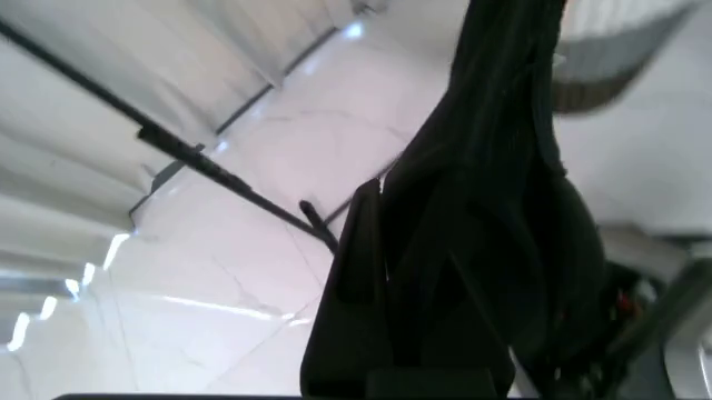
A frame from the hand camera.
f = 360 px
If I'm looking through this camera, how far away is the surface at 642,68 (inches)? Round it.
About 38 inches
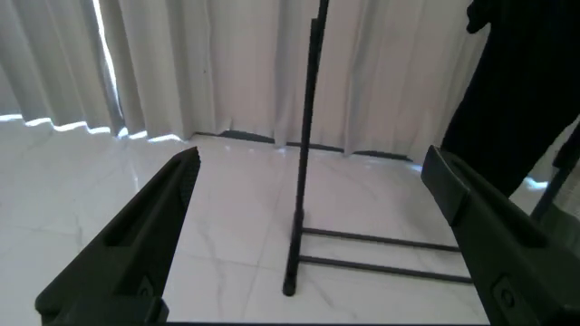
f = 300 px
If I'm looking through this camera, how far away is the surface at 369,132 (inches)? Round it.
About 68 inches
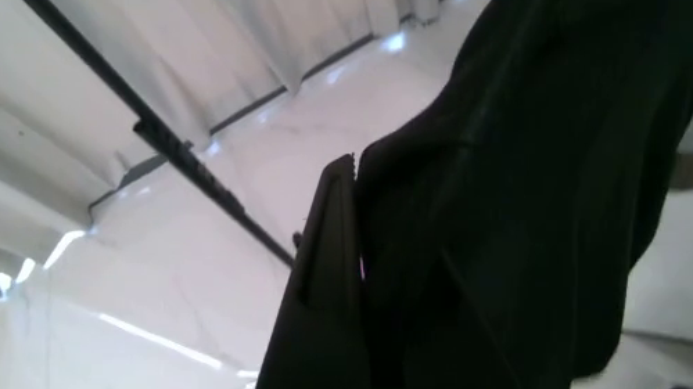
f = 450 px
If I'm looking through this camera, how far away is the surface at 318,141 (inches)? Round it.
About 61 inches
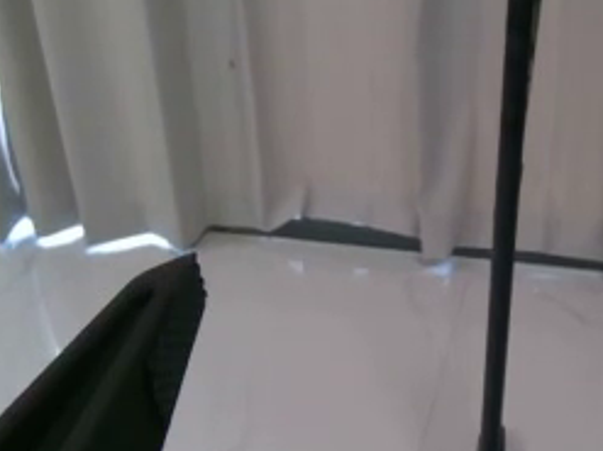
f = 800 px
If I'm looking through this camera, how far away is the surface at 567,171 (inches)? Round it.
About 65 inches
